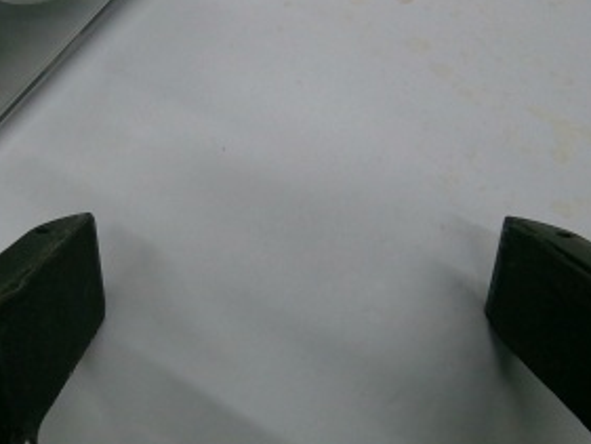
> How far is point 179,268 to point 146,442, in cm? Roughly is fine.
5 cm.
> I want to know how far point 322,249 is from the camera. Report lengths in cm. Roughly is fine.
14 cm.
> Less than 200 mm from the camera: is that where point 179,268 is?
Yep.
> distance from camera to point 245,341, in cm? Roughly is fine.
13 cm.
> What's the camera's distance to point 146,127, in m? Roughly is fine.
0.15 m.
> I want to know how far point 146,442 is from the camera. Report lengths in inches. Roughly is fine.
5 in.
